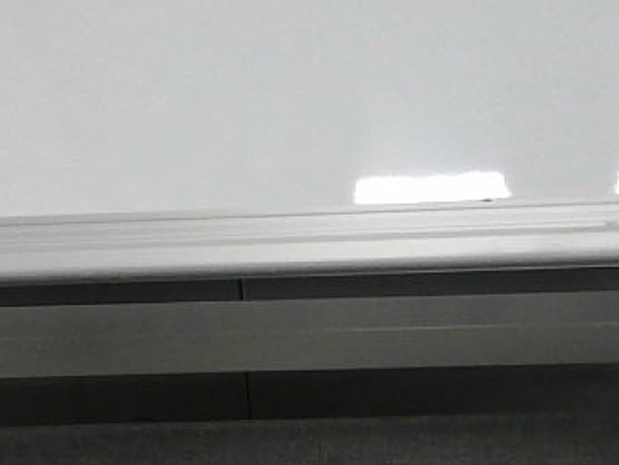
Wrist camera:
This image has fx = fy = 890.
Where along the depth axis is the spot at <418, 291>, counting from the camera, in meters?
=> 0.287 meters
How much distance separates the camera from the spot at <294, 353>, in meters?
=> 0.312 meters
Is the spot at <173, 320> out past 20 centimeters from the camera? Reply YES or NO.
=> YES
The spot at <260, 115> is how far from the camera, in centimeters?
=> 27.2 centimeters
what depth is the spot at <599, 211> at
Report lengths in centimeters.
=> 26.9 centimeters
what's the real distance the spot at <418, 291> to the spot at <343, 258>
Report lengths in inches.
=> 1.3 inches
